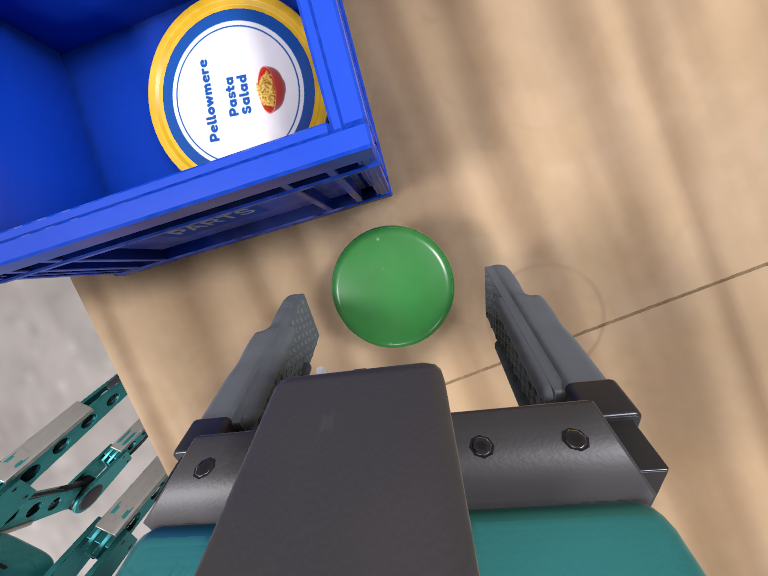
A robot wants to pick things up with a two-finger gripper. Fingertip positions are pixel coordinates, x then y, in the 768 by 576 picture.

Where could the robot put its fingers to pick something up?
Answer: [[340, 237], [451, 327]]

